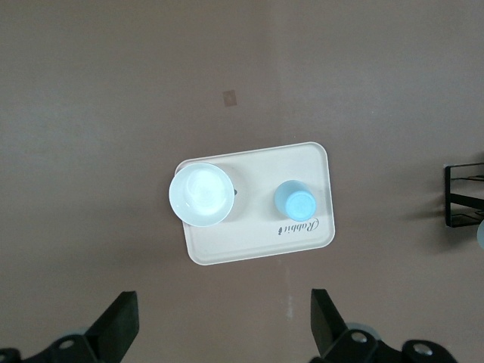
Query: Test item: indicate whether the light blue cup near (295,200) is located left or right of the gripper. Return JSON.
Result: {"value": "right"}
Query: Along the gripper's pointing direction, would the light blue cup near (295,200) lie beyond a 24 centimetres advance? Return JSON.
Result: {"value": true}
